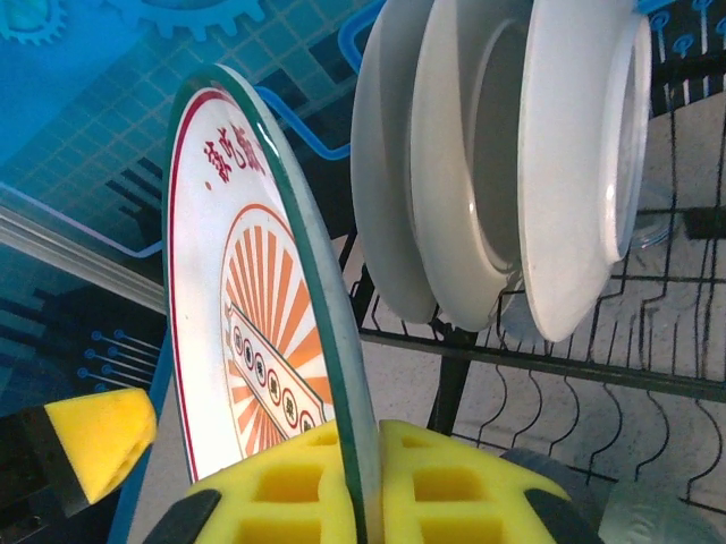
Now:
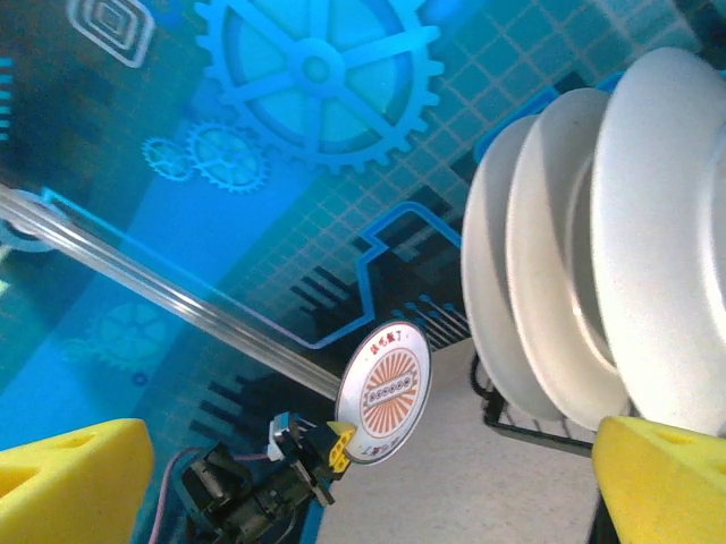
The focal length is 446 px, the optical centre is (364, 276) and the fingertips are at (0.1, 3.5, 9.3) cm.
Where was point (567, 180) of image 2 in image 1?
[476, 49]
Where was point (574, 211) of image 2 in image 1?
[481, 85]
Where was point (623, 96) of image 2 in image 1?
out of view
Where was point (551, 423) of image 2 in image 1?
[420, 326]
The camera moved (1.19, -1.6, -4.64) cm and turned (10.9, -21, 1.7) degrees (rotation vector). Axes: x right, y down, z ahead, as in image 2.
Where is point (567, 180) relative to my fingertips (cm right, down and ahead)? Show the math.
In image 1: (476, 49)
Lens distortion: small
Without the rotation = (476, 49) rotated by (-10.9, 21, -1.7) degrees = (652, 114)
Parallax in x = 652 − 567 = 85 px
Pixels from centre = 652 − 364 = 288 px
Depth = (focal length × move right − pixels from centre × move ahead) / parallax = (446 × 1.19 − 288 × (-4.64)) / 85 = (530.74 − (-1336.32)) / 85 = 1867.06 / 85 = 22.0 cm
Right of the camera = (x − centre x) × depth / focal length = (567 − 364) × 22.0 / 446 = 10.0 cm
Down from the camera = (y − centre y) × depth / focal length = (180 − 276) × 22.0 / 446 = -4.7 cm
Offset = (right, down, depth) − fingertips = (10.0, -4.7, 22.0) − (0.1, 3.5, 9.3) = (9.9, -8.2, 12.7) cm
If I closed now, would that point be between the fingertips? no
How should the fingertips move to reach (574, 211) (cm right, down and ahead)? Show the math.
In image 1: (481, 85)
Lens distortion: small
Without the rotation = (481, 85) rotated by (-10.9, 21, -1.7) degrees = (663, 149)
Parallax in x = 663 − 574 = 89 px
Pixels from centre = 663 − 364 = 299 px
Depth = (focal length × move right − pixels from centre × move ahead) / parallax = (446 × 1.19 − 299 × (-4.64)) / 89 = (530.74 − (-1387.36)) / 89 = 1918.1 / 89 = 21.6 cm
Right of the camera = (x − centre x) × depth / focal length = (574 − 364) × 21.6 / 446 = 10.2 cm
Down from the camera = (y − centre y) × depth / focal length = (211 − 276) × 21.6 / 446 = -3.1 cm
Offset = (right, down, depth) − fingertips = (10.2, -3.1, 21.6) − (0.1, 3.5, 9.3) = (10.1, -6.6, 12.3) cm
If I closed now, would that point be between the fingertips? no
